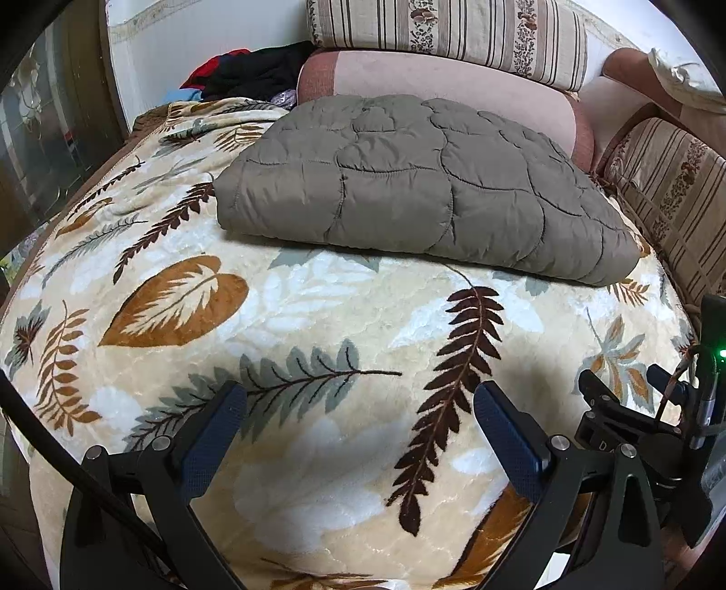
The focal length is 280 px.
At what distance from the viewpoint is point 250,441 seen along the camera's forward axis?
6.66 inches

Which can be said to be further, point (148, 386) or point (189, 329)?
point (189, 329)

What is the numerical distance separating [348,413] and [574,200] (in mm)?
331

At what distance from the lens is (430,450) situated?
17.1cm

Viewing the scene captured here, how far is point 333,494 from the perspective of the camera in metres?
0.153

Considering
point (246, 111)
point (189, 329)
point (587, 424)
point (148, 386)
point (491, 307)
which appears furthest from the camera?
point (246, 111)

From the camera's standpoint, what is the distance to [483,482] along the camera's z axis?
156 millimetres

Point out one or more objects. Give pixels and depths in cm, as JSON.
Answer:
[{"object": "quilted grey-brown garment", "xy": [409, 182], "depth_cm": 22.4}, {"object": "leaf-print blanket", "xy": [318, 318], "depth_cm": 23.6}]

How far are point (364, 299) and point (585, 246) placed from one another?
0.249m

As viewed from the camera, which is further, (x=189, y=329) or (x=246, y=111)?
(x=246, y=111)

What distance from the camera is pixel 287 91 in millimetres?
562

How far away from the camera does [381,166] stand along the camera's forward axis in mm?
227

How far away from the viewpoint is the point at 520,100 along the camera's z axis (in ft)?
1.520

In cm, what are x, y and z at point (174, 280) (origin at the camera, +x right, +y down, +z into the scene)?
(-19.9, -2.4, 25.0)

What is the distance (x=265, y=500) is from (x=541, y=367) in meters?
0.250

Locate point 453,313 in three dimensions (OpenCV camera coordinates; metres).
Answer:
(0.084, 0.010, 0.246)

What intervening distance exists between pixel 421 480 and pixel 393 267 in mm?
197

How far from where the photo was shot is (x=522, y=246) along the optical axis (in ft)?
0.784
